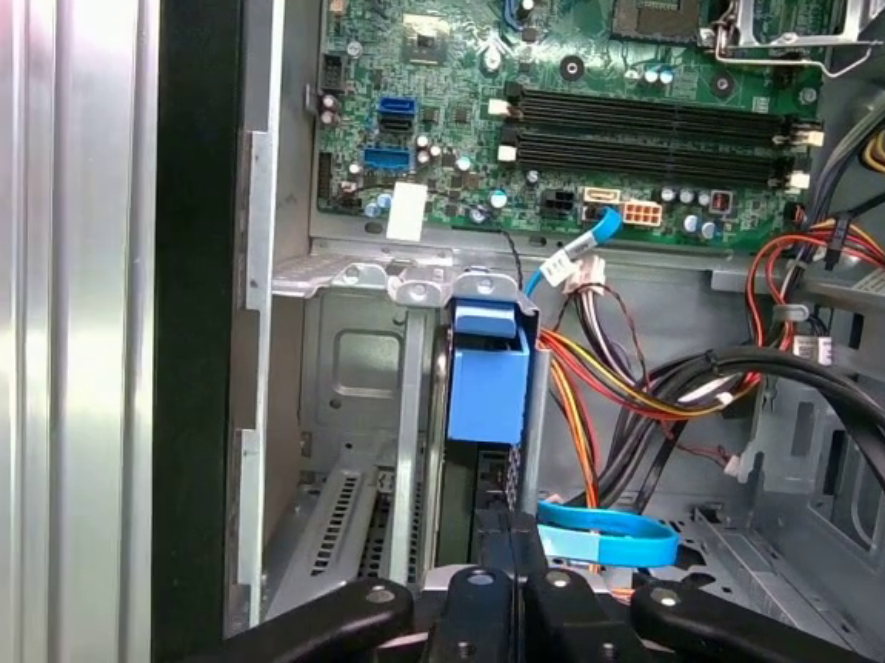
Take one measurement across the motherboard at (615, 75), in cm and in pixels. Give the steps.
Real size ≈ 24.1 cm
Opposite edges: (321, 57), (818, 89)
Apparent size = √((818 - 321)² + (89 - 57)²) = 498 px
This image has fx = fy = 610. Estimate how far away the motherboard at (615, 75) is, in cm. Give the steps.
Distance from the camera = focal length × real size / apparent size = 610 × 24.1 / 498 = 29.5 cm
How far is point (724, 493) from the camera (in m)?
0.341
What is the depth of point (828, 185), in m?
0.296
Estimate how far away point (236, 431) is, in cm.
15.8
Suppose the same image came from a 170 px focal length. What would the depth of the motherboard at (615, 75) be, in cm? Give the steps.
Distance from the camera = focal length × real size / apparent size = 170 × 24.1 / 498 = 8.2 cm
